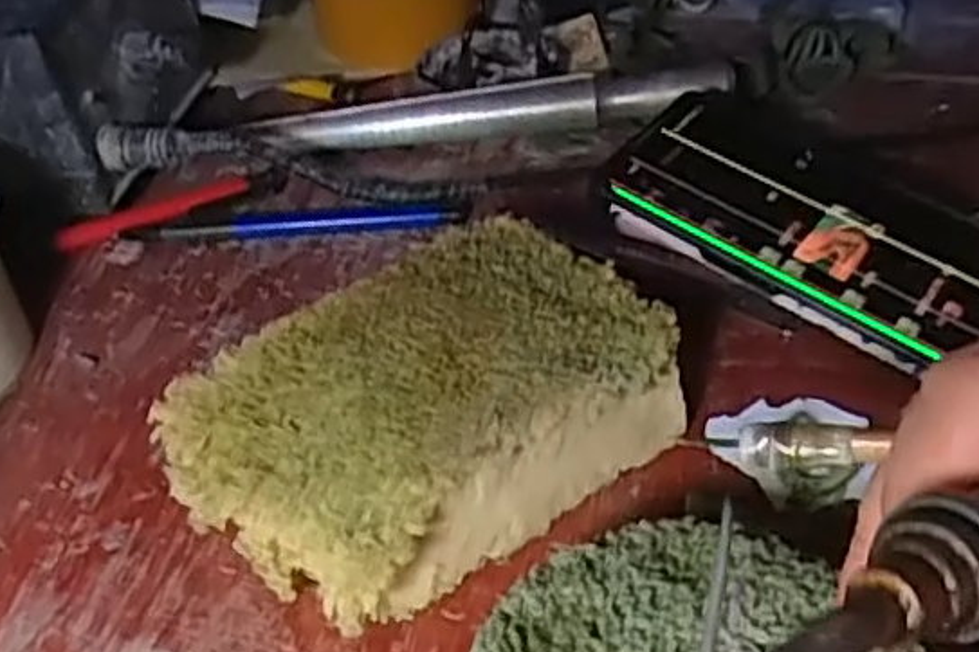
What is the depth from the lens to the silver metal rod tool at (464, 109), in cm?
46.0
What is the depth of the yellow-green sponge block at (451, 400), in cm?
32.0
